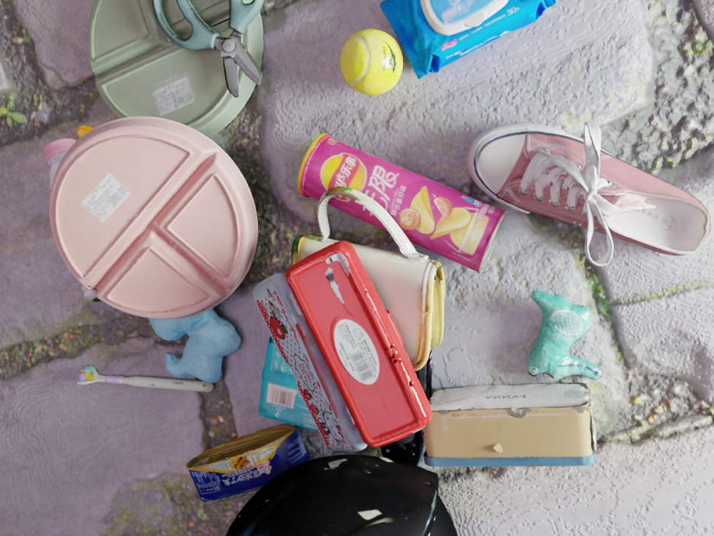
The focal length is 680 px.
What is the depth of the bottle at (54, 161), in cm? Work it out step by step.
Opposite edges: (64, 138), (85, 297)
Real size across the line of sight ≈ 19.4 cm
Apparent size = √((85 − 64)² + (297 − 138)²) = 160 px
Depth = focal length × real size / apparent size = 680 × 19.4 / 160 = 82.4 cm
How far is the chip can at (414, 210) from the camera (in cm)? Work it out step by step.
Opposite edges: (301, 161), (493, 243)
Real size across the line of sight ≈ 21.6 cm
Apparent size = √((493 − 301)² + (243 − 161)²) = 209 px
Depth = focal length × real size / apparent size = 680 × 21.6 / 209 = 70.3 cm
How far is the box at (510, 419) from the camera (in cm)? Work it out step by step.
Opposite edges: (424, 429), (595, 427)
Real size across the line of sight ≈ 17.4 cm
Apparent size = √((595 − 424)² + (429 − 427)²) = 171 px
Depth = focal length × real size / apparent size = 680 × 17.4 / 171 = 69.2 cm
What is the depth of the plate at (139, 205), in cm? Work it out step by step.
Opposite edges: (50, 217), (257, 217)
Real size across the line of sight ≈ 22.4 cm
Apparent size = 257 − 50 = 207 px
Depth = focal length × real size / apparent size = 680 × 22.4 / 207 = 73.6 cm
